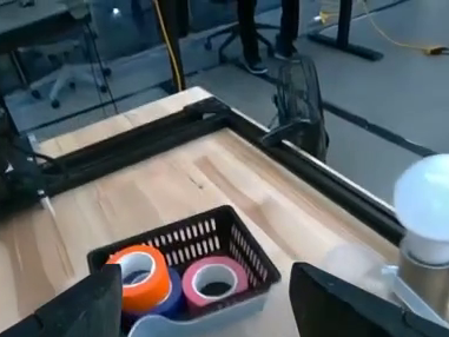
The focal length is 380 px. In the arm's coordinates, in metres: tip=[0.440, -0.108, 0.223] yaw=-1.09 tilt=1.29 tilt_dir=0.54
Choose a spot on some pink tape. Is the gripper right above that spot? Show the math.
Pink tape: at (213, 278)
Where the gripper would land: below the image
Offset right in the image ≈ -0.015 m
Offset up in the image ≈ 0.188 m
Image right, in the arm's axes = (cos(yaw), sin(yaw)) = (cos(-1.09), sin(-1.09)) = (0.462, -0.887)
Image up, in the arm's axes = (-sin(yaw), cos(yaw)) = (0.887, 0.462)
Move = offset right * image right + offset up * image up = -0.015 * (0.462, -0.887) + 0.188 * (0.887, 0.462) = (0.160, 0.100) m
Target = tip + move = (0.440, -0.108) + (0.160, 0.100) = (0.600, -0.008) m
Length of the move = sqrt(0.160^2 + 0.100^2) = 0.189 m
Lined up (within 0.02 m)? 0.189 >= 0.02, so no
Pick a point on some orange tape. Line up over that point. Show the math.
Orange tape: at (140, 259)
Where the gripper would land: below the image
Offset right in the image ≈ -0.080 m
Offset up in the image ≈ 0.194 m
Image right, in the arm's axes = (cos(yaw), sin(yaw)) = (cos(-1.09), sin(-1.09)) = (0.462, -0.887)
Image up, in the arm's axes = (-sin(yaw), cos(yaw)) = (0.887, 0.462)
Move = offset right * image right + offset up * image up = -0.080 * (0.462, -0.887) + 0.194 * (0.887, 0.462) = (0.135, 0.161) m
Target = tip + move = (0.440, -0.108) + (0.135, 0.161) = (0.575, 0.053) m
Length of the move = sqrt(0.135^2 + 0.161^2) = 0.210 m
Lined up before the move (within 0.02 m)? 0.210 >= 0.02, so no
